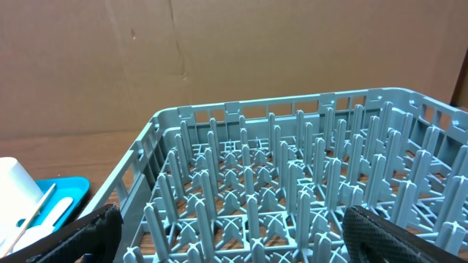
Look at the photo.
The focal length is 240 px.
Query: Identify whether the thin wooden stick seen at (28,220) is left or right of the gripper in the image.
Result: My answer: left.
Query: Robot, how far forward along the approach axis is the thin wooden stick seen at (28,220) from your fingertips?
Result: Looks like 18.4 centimetres.
